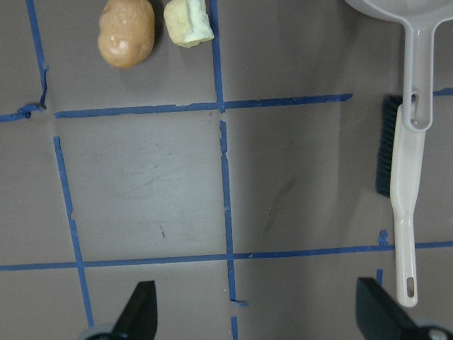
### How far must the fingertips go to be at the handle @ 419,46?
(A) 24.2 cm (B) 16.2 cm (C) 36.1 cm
C

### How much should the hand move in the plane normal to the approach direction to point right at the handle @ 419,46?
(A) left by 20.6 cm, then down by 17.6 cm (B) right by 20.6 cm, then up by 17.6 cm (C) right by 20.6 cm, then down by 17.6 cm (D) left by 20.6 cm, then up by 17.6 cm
B

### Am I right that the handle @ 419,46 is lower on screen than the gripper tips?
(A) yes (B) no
B

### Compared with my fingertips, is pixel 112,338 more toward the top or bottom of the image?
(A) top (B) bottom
B

